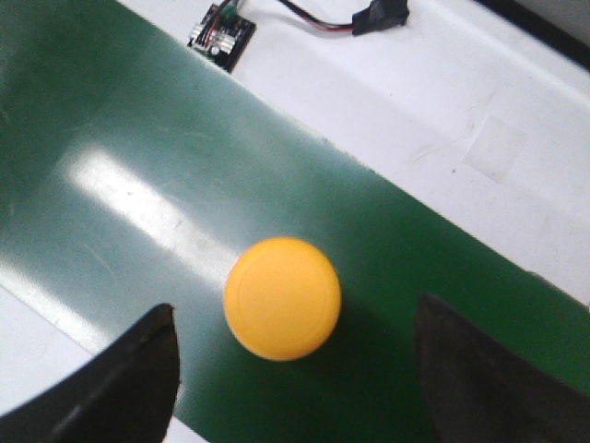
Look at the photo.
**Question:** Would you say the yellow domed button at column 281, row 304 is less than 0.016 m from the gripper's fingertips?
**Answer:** No.

